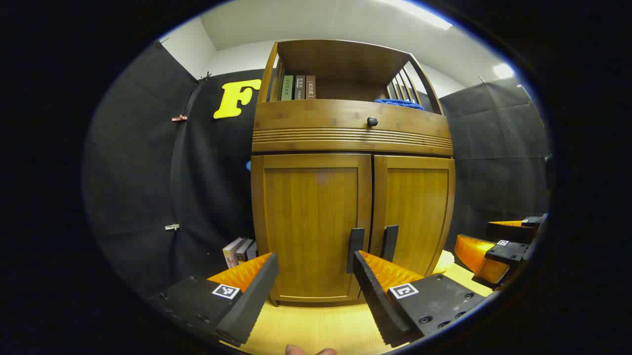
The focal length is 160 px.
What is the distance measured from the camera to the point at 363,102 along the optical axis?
1.149 ft

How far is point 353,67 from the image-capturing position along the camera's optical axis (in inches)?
23.43

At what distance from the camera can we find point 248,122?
2.475 ft

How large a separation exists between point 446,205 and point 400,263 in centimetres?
24.1

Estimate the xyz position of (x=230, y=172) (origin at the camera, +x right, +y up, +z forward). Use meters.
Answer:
(-0.446, 0.031, 0.736)

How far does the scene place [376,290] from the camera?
0.234ft

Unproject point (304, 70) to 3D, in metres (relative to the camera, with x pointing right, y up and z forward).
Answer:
(-0.056, 0.613, 0.627)

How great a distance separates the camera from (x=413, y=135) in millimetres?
342

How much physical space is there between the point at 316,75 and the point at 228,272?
0.912 metres

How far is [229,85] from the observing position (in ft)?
2.456

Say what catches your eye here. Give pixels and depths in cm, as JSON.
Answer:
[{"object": "slim black vertical handles", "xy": [355, 246], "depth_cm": 33.0}]

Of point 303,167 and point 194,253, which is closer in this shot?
point 303,167

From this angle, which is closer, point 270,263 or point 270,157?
point 270,263

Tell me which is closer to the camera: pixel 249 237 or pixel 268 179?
pixel 268 179

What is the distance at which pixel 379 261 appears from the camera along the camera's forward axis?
11.6cm

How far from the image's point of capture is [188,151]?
2.224 ft

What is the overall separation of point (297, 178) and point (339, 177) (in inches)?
3.62

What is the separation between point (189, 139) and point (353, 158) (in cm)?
91.1
